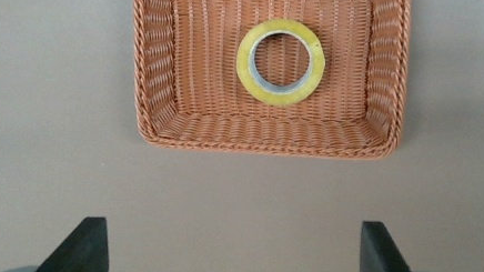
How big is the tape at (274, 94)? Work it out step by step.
Actual size ≈ 11.3 cm
Opposite edges: (237, 62), (324, 62)
Size in pixels = 324 − 237 = 87 px
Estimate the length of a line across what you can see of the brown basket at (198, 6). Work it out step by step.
Actual size ≈ 34.5 cm
Opposite edges: (136, 54), (407, 62)
Size in pixels = √((407 − 136)² + (62 − 54)²) = 271 px
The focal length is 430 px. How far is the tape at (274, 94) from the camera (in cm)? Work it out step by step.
Depth = focal length × actual size ÷ size in pixels = 430 × 11.3 ÷ 87 = 55.9 cm
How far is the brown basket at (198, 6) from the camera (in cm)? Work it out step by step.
Depth = focal length × actual size ÷ size in pixels = 430 × 34.5 ÷ 271 = 54.7 cm
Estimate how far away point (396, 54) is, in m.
0.54
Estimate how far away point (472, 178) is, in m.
0.61
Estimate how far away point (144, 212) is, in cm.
65.5
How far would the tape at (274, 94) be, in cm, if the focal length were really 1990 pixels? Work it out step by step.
Depth = focal length × actual size ÷ size in pixels = 1990 × 11.3 ÷ 87 = 258.5 cm
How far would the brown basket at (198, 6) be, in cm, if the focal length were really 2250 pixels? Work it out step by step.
Depth = focal length × actual size ÷ size in pixels = 2250 × 34.5 ÷ 271 = 286.4 cm
